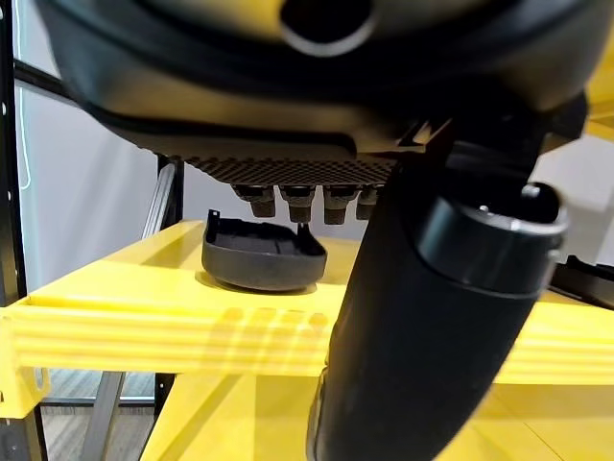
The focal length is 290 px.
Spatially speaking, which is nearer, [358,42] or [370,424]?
[358,42]

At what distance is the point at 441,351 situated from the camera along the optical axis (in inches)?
2.37

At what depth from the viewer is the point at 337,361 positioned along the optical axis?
81 millimetres

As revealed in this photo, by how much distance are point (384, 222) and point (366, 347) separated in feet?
0.098

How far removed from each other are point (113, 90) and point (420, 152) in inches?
2.30

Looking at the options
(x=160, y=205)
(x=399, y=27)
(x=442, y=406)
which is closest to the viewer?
(x=399, y=27)

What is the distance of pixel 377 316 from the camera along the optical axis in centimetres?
6.5

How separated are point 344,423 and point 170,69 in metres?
0.088

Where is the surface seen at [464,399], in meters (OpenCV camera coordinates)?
(0.032, 0.034, 0.064)

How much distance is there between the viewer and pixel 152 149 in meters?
0.063

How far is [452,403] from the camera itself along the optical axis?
6.5 centimetres

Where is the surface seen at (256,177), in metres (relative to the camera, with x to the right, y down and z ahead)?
(-0.020, -0.020, 0.089)

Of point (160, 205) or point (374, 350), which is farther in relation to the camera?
point (160, 205)

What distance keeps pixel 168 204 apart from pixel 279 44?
0.707m

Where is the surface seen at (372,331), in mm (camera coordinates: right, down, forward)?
(12, 20, 66)

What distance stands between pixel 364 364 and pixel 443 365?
0.059 ft

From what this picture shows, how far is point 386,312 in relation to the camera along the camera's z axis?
0.207 ft

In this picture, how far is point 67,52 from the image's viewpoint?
1.73 inches

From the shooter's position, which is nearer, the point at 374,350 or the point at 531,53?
the point at 531,53

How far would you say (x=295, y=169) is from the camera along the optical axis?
80 millimetres

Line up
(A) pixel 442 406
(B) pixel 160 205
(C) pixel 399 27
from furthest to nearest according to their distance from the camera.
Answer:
(B) pixel 160 205, (A) pixel 442 406, (C) pixel 399 27

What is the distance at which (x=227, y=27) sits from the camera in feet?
0.134

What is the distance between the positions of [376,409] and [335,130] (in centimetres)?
6.6
